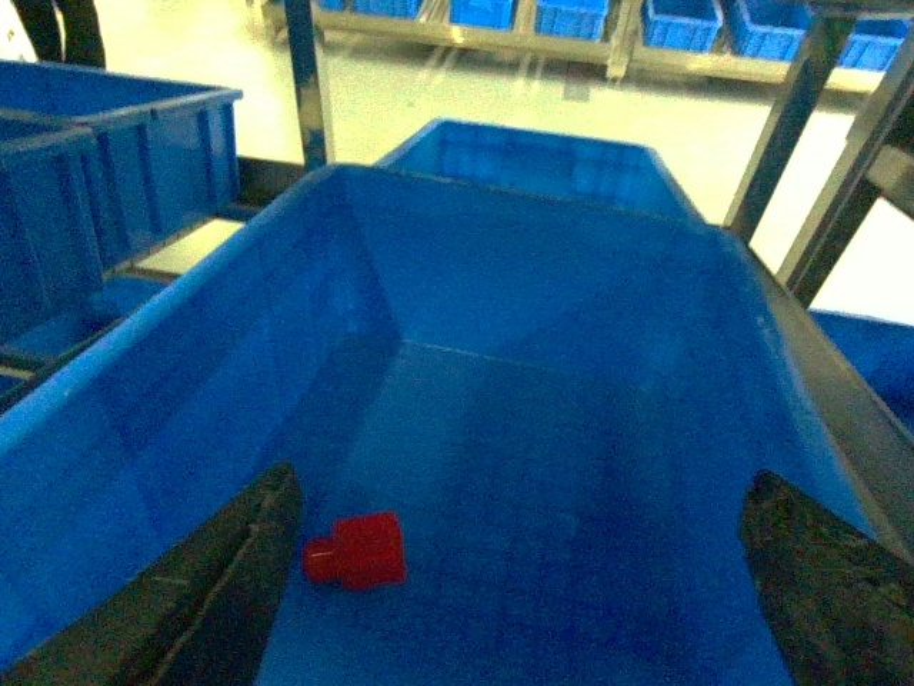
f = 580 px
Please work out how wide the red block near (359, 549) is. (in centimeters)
4.3 cm.
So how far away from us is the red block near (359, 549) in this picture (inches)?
13.5 in.
